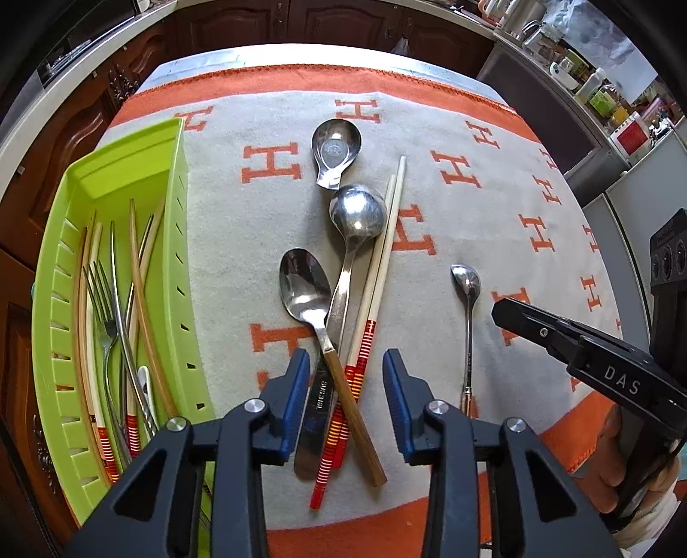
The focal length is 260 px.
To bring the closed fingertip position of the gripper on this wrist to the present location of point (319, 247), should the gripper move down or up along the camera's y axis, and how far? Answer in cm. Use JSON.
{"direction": "up", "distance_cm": 6.3}

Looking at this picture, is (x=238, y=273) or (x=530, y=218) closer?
(x=238, y=273)

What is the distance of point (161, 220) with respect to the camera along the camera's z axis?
0.15 meters

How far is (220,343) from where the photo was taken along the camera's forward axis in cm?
13.9

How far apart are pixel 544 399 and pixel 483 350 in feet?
0.29

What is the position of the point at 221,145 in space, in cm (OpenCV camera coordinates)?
(-10.3, -12.6, 18.5)

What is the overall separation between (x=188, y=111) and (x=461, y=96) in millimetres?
385

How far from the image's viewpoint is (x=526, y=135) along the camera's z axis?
1.015 ft

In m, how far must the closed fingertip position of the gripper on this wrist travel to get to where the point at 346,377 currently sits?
0.01

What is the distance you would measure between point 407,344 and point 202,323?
0.13 m

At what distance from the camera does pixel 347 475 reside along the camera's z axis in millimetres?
126

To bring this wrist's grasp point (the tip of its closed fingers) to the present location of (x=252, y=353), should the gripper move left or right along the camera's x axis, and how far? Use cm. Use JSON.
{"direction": "left", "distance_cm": 5.1}

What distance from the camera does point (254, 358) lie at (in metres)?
0.14

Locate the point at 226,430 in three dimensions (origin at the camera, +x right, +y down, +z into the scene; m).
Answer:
(-0.034, 0.041, 0.064)

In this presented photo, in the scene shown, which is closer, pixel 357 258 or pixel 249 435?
pixel 249 435

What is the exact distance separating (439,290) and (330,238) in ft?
0.27

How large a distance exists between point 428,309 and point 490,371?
67mm

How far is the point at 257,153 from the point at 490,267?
0.21 meters

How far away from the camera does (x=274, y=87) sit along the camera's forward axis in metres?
0.22

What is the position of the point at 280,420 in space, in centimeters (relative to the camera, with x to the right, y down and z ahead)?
(-1.9, 4.0, 7.3)

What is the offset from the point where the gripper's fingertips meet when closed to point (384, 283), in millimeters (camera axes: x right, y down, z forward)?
(27, -40, 33)

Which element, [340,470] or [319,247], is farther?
[319,247]

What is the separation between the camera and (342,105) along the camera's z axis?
0.23m

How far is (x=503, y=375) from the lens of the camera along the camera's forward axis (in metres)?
0.16

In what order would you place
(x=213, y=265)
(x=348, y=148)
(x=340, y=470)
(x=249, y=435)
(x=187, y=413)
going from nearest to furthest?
(x=249, y=435) → (x=187, y=413) → (x=340, y=470) → (x=213, y=265) → (x=348, y=148)

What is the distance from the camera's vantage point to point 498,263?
19.5 centimetres

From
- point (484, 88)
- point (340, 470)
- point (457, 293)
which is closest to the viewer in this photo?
point (340, 470)
